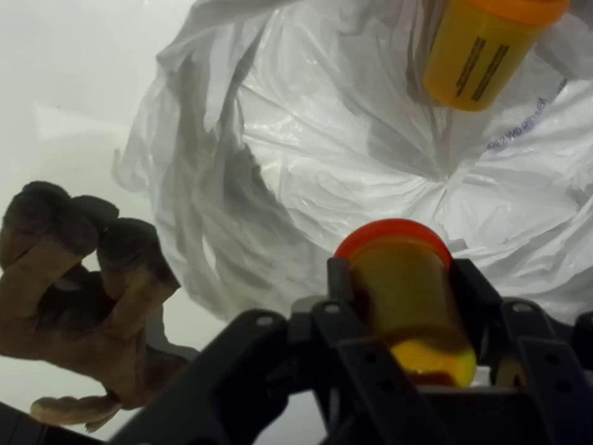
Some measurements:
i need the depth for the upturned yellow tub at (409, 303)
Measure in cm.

approximately 14.1 centimeters

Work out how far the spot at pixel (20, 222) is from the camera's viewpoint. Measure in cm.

approximately 27.6 centimeters

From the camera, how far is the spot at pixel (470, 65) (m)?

approximately 0.198 meters

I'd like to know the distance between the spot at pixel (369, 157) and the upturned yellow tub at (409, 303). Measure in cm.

approximately 14.5 centimeters

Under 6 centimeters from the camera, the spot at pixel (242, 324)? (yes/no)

no

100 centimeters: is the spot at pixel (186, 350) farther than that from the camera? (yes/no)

no

